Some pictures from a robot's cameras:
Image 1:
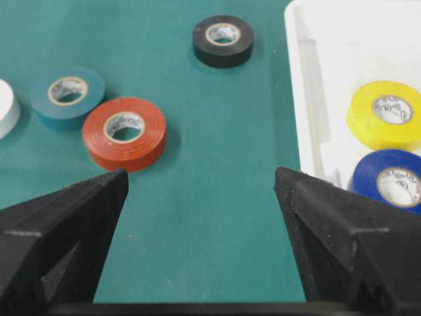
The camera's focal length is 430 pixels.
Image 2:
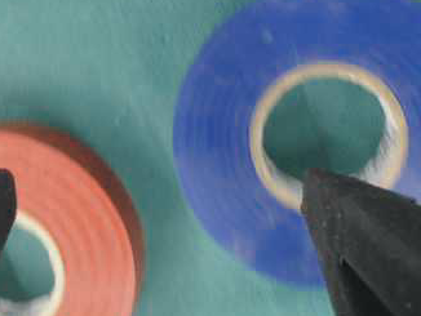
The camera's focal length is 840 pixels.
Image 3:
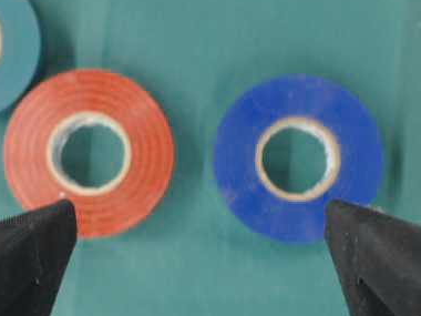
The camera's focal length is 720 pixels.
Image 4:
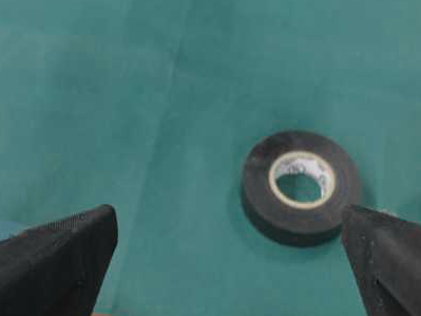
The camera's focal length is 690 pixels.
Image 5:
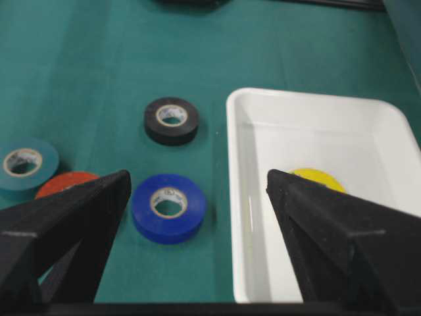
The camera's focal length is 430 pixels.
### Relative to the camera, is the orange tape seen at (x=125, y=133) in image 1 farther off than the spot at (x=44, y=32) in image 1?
no

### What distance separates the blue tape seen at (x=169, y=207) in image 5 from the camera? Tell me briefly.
Around 44 cm.

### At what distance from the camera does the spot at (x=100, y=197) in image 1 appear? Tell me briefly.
13 cm from the camera.

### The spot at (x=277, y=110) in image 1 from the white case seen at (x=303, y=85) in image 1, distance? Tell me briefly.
Looks like 4 cm.

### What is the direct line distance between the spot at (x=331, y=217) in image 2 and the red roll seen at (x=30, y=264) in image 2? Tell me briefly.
12 cm or so.

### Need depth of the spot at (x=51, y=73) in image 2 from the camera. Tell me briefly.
Around 22 cm.

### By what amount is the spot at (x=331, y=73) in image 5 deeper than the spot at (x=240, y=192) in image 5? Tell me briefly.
That's about 21 cm.

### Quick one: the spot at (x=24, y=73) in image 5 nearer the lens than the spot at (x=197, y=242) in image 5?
no

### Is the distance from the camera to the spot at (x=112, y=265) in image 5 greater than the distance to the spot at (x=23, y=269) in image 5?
yes

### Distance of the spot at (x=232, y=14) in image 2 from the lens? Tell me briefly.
19 cm, roughly.

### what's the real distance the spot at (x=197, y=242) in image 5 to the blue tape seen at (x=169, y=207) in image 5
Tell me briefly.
It comes to 5 cm.

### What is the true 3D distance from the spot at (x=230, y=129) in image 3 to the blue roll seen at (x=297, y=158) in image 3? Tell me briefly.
About 4 cm.

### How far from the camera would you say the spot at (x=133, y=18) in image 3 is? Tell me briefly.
Approximately 33 cm.

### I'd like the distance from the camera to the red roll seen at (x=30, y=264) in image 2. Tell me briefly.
The camera is 23 cm from the red roll seen at (x=30, y=264) in image 2.

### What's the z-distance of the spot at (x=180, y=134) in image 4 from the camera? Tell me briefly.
About 40 cm from the camera.

